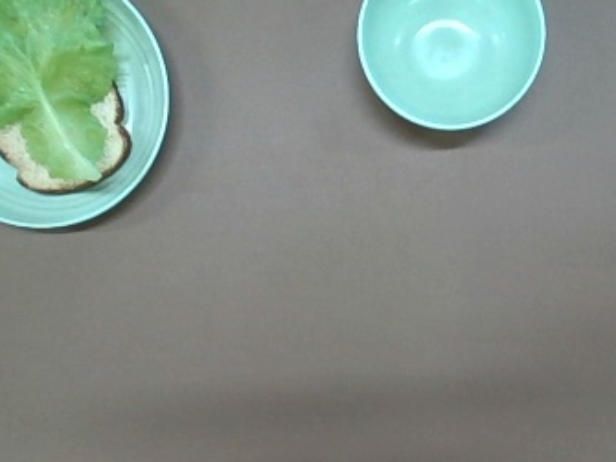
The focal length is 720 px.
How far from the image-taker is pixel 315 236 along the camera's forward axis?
57.6 cm

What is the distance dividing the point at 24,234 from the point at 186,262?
0.433 feet

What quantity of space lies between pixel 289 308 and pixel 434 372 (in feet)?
0.423

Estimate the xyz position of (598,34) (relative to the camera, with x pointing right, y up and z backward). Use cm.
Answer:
(23.1, 15.6, -56.6)

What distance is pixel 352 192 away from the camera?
575 millimetres

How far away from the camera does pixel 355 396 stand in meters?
0.571

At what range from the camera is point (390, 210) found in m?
0.573

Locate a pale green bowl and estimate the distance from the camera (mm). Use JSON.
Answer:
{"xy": [451, 34], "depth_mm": 560}

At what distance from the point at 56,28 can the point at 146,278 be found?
198 mm

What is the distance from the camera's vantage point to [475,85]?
1.818 ft

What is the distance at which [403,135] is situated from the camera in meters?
0.574

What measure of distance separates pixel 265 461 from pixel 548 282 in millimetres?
273

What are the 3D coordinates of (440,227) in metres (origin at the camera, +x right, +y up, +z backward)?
(0.107, 0.002, -0.570)

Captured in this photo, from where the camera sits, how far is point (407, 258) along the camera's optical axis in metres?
0.571

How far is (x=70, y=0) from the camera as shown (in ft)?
1.843
